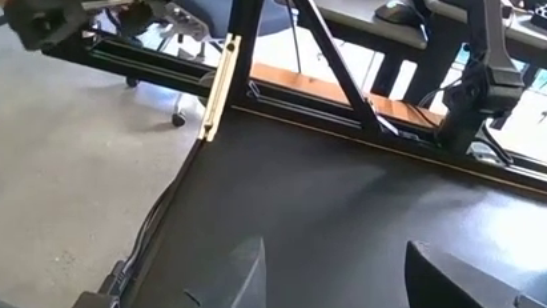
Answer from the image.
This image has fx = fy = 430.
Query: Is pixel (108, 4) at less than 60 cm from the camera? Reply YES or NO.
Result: YES.
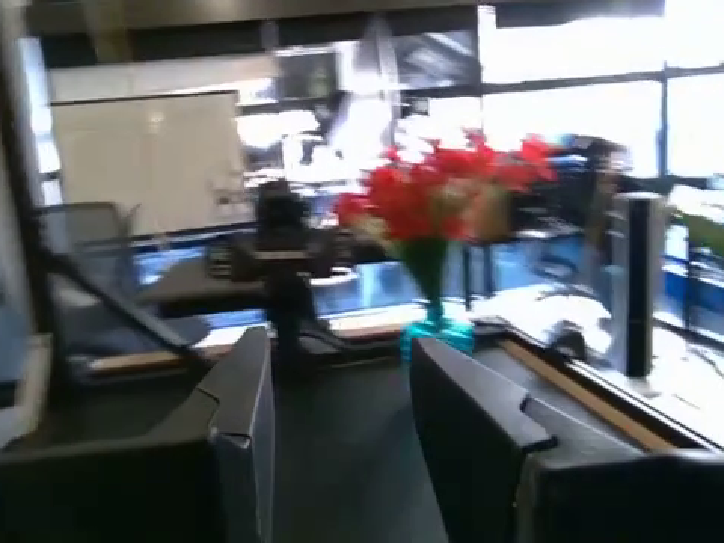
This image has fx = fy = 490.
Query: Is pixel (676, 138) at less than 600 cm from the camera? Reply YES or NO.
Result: YES.
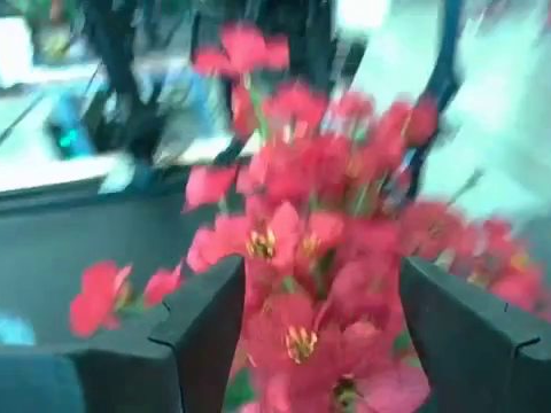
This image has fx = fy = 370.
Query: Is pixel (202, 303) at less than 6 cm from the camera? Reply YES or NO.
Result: NO.
